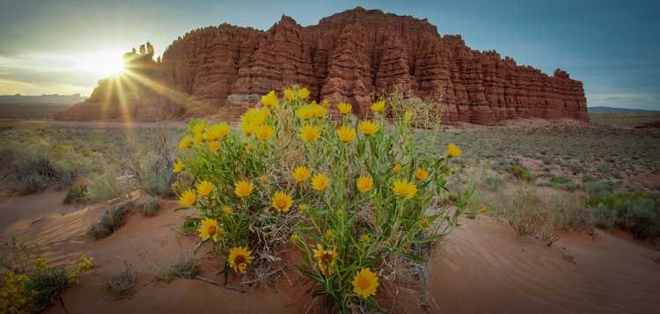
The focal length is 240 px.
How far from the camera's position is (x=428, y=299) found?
1.97 m

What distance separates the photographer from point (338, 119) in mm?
2646

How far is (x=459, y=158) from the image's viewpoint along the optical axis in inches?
485

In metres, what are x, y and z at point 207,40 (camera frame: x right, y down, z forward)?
(-21.90, -20.88, 43.69)

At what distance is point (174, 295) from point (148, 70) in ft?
195

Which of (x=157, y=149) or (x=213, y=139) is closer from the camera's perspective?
(x=213, y=139)

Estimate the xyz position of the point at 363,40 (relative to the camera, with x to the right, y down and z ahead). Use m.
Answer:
(5.82, -20.49, 43.19)

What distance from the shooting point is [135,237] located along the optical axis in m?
2.69

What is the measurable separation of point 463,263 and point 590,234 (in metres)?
3.33

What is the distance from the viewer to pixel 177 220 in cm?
294

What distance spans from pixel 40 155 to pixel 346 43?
39486 mm

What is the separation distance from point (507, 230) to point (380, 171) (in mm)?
2785

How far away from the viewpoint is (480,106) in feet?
144

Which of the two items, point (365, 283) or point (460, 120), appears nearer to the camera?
point (365, 283)

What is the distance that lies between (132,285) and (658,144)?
35.8m

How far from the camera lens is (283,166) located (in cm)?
216

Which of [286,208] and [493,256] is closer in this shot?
[286,208]

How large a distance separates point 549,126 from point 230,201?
195 ft

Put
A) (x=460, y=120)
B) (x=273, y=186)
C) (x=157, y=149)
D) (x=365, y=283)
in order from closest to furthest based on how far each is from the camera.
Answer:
(x=365, y=283) → (x=273, y=186) → (x=157, y=149) → (x=460, y=120)

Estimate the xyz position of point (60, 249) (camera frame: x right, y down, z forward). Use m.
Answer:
(-2.84, 0.97, 2.57)

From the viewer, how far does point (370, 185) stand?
157 cm

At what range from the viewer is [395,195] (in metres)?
1.81

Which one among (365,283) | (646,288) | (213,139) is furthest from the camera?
(646,288)
